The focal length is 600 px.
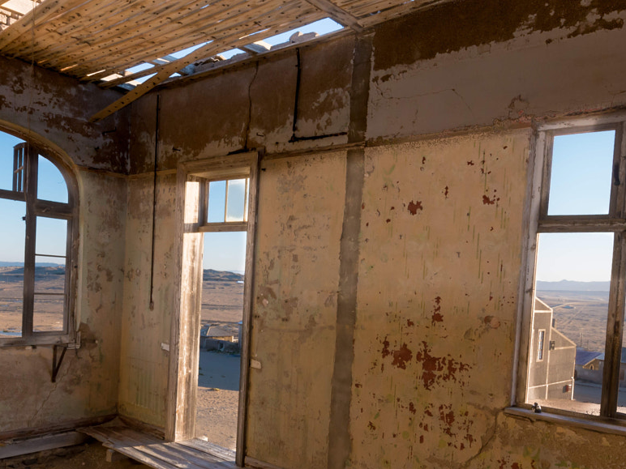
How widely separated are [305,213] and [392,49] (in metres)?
1.41

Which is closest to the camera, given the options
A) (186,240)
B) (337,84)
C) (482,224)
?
(482,224)

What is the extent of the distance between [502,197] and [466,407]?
4.64 ft

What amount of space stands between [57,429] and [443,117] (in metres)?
4.74

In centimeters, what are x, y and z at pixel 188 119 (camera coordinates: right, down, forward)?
(-128, -109, 611)

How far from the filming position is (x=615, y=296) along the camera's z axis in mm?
3769

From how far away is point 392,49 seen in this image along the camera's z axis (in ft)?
15.6

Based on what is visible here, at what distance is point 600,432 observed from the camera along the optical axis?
3.55 m

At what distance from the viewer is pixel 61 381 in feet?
19.4

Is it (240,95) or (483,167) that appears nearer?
(483,167)

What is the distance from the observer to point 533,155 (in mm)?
4022

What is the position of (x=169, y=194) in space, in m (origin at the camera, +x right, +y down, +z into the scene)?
(-1.51, -0.36, 6.18)

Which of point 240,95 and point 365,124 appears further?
point 240,95

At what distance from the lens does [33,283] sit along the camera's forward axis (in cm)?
582

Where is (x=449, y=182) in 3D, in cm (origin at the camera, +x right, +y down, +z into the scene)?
(91, -32, 433)

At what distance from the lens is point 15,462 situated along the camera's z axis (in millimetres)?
5385

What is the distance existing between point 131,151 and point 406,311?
3.76 meters

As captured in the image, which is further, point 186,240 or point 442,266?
point 186,240

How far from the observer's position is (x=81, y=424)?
6042 millimetres

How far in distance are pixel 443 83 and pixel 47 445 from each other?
487cm

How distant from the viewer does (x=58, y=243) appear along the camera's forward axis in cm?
610

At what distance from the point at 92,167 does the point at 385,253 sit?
11.3 ft

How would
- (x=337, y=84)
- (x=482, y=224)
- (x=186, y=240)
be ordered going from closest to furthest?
1. (x=482, y=224)
2. (x=337, y=84)
3. (x=186, y=240)
